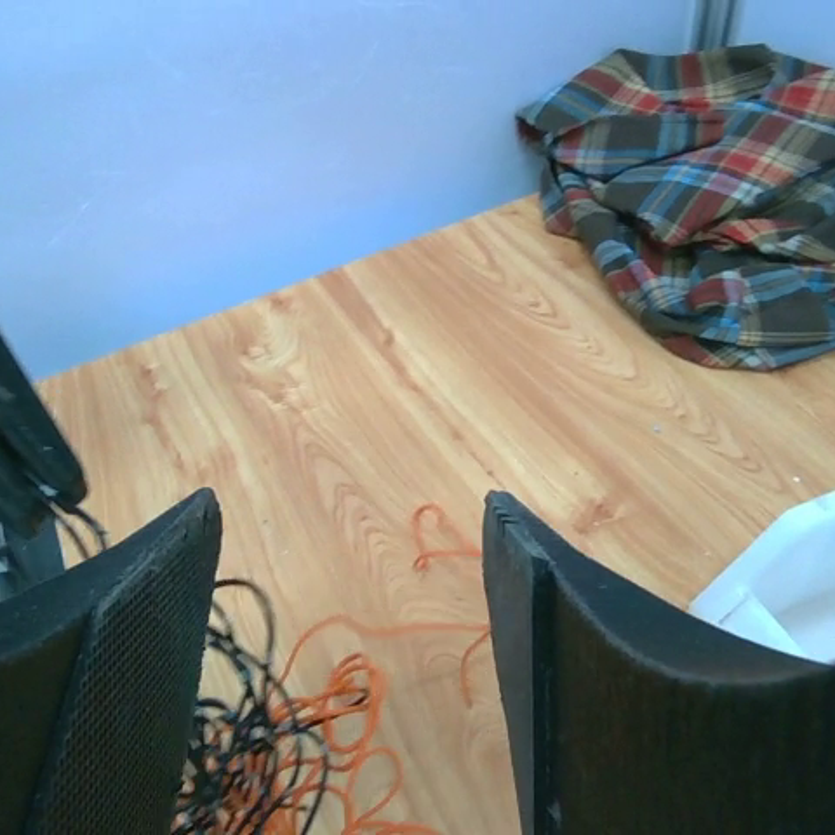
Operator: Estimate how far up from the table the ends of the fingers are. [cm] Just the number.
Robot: 23.5
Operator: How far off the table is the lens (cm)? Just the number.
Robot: 35.2
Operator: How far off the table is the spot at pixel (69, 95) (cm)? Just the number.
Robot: 17.5
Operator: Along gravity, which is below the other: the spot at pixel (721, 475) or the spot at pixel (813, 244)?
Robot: spot at pixel (721, 475)
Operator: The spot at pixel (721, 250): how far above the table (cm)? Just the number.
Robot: 2.3
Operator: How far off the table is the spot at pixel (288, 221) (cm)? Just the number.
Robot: 3.1
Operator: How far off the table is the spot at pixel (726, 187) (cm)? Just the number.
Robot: 5.7
